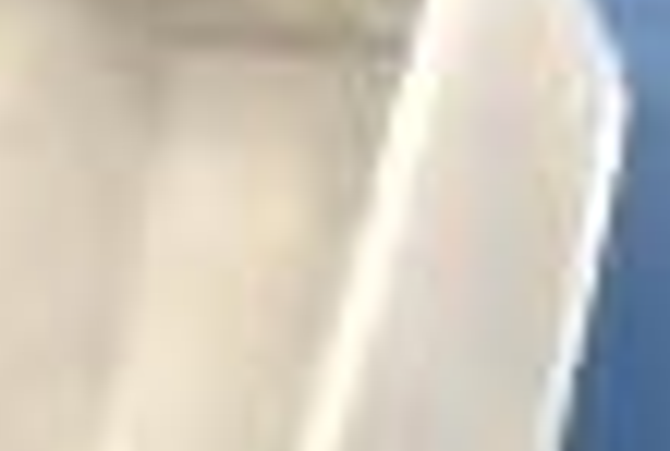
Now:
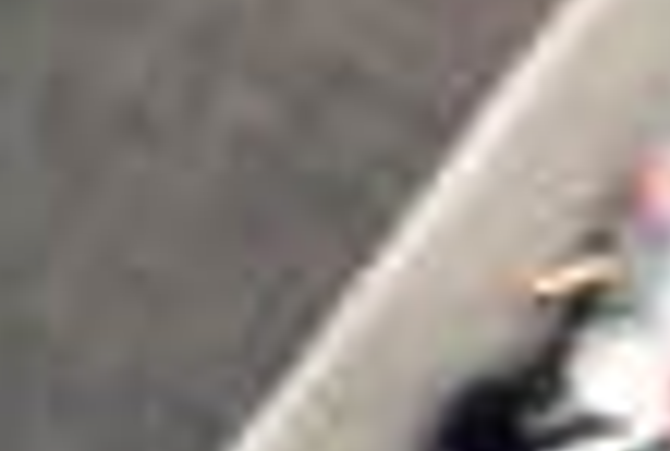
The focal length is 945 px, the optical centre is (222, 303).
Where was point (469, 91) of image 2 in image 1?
hidden
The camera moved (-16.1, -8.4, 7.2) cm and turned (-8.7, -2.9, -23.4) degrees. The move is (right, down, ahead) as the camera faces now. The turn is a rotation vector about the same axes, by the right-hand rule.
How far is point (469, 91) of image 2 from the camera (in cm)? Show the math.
Same point in image 1: hidden, so can't triangulate
Depth: about 122.7 cm
